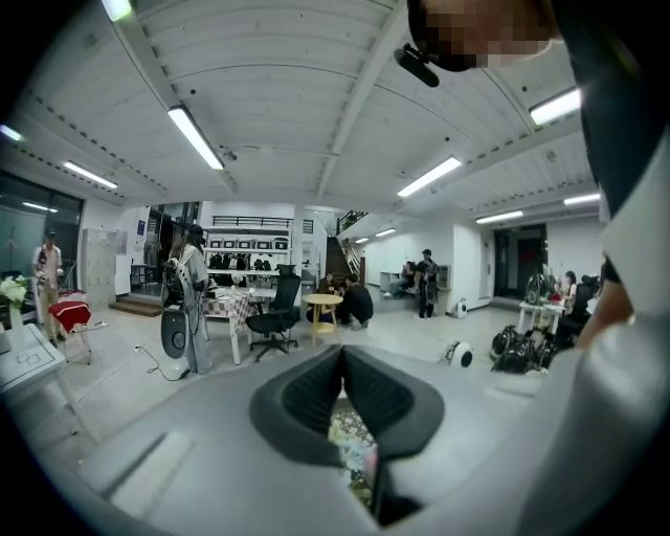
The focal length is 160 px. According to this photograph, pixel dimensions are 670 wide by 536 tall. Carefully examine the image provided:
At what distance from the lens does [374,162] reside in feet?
7.361

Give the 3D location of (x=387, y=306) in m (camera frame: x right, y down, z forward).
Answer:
(1.291, 1.027, 4.009)

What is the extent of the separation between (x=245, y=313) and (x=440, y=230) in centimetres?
469.0

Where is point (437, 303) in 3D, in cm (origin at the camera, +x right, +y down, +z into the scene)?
(247.1, 90.0, 356.4)

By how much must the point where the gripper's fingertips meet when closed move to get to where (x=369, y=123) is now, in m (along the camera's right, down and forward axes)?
(0.346, -1.765, 1.353)

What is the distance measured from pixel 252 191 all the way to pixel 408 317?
4.629 metres

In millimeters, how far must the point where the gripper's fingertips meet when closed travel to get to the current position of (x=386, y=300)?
4202

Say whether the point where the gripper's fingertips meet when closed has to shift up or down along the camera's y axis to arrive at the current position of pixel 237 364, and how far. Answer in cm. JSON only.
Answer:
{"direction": "down", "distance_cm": 106.8}

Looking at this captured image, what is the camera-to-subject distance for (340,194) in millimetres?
3467

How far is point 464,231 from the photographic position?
3586 mm

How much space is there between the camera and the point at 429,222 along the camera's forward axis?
13.447 ft

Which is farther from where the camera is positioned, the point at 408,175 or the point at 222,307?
the point at 408,175

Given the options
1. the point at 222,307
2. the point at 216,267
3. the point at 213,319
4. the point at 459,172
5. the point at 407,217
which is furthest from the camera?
the point at 407,217

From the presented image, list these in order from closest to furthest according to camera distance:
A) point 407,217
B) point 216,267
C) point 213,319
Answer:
point 213,319 < point 216,267 < point 407,217

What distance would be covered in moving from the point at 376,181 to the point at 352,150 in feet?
3.302

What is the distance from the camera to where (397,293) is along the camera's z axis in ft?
14.517

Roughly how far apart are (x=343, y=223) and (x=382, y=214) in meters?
1.740

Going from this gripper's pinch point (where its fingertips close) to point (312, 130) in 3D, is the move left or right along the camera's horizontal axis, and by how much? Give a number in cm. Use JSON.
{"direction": "left", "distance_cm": 34.2}

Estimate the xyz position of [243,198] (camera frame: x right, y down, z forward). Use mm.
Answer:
(-2116, -1534, 3022)

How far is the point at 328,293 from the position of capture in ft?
9.529

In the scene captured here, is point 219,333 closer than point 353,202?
Yes

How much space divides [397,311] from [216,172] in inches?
196.16

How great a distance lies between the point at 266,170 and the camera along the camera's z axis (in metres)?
2.432

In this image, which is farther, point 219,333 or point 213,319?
point 213,319

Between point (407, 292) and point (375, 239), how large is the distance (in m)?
2.589

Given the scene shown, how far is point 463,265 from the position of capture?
356.7 cm

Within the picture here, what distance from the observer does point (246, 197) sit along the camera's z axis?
3038 millimetres
